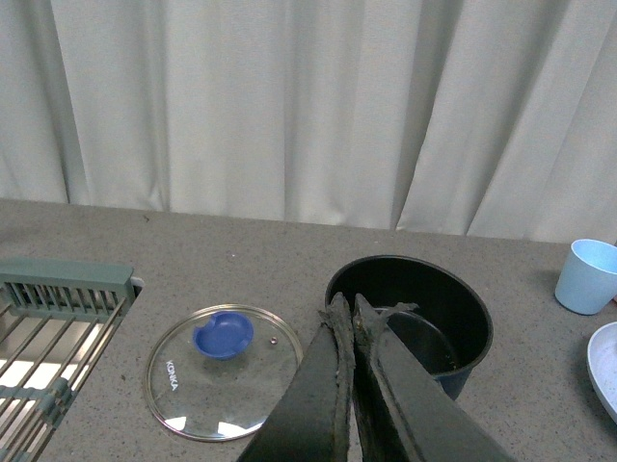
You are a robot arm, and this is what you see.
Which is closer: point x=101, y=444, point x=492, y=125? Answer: point x=101, y=444
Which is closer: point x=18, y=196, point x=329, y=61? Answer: point x=329, y=61
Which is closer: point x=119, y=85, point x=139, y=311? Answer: point x=139, y=311
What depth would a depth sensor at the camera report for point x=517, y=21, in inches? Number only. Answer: 19.8
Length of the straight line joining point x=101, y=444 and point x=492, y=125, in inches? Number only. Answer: 25.0
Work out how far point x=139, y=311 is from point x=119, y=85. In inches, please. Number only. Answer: 13.3
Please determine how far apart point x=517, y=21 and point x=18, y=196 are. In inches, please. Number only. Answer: 33.5
